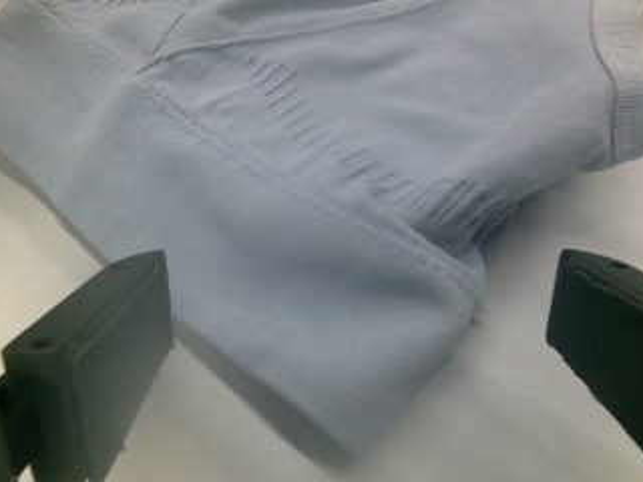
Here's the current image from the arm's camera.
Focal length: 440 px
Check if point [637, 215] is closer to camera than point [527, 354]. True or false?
False.
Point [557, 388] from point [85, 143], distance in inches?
I get 7.0 inches.
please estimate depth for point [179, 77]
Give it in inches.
About 6.6 inches from the camera.
